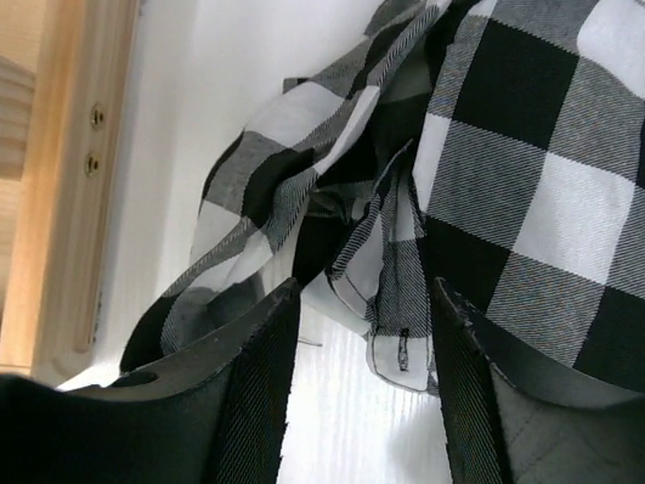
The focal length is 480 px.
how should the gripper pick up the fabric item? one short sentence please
pinch a raised fold gently and lift slowly so it doesn't snag.

What advance is still needed to bring the fingertips level with the black-and-white checked fabric shirt located at <570, 170>? (in centimetres) Reply in plain English.
Looks like 4.2 centimetres.

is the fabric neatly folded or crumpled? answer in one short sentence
it's crumpled, with part of it bunched up in loose folds.

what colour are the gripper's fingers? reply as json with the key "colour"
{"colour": "black"}

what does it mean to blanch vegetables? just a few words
boil briefly, then chill in ice water

